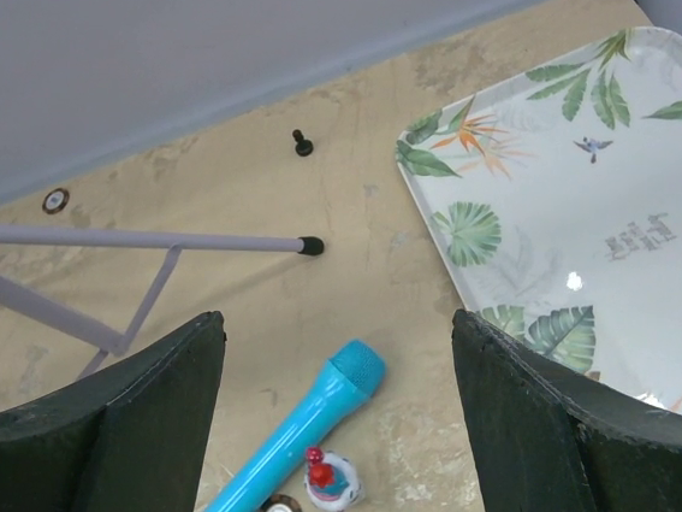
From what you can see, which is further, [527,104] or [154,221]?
[154,221]

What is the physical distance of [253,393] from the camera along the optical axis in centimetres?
48.9

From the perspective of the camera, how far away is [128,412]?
3.20 inches

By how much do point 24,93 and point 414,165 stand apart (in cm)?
47.4

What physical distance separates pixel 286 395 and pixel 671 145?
424 millimetres

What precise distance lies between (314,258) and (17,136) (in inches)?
17.45

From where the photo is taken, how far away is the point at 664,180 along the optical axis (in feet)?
1.53

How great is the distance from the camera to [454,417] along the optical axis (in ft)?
1.41

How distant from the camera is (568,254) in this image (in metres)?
0.46

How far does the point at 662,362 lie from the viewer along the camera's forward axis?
0.40 meters

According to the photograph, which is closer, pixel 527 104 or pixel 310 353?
pixel 310 353

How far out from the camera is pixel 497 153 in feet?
1.74

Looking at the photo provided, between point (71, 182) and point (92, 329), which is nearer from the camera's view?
point (92, 329)

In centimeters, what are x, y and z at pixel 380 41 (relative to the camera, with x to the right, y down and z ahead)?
(4.9, -26.6, 65.0)

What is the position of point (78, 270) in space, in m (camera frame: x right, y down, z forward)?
(-0.314, 0.017, 0.621)

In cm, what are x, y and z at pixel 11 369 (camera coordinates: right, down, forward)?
(-37.2, 12.8, 58.2)

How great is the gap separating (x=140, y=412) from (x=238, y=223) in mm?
510

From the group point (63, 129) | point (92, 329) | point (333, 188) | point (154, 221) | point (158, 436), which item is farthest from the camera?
point (63, 129)

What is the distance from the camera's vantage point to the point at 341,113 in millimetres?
621

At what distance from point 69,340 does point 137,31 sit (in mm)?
355

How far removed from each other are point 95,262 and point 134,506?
1.960 ft

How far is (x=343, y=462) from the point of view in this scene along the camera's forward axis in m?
0.39

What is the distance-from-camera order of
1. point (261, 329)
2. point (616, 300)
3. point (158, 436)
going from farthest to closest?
point (261, 329), point (616, 300), point (158, 436)
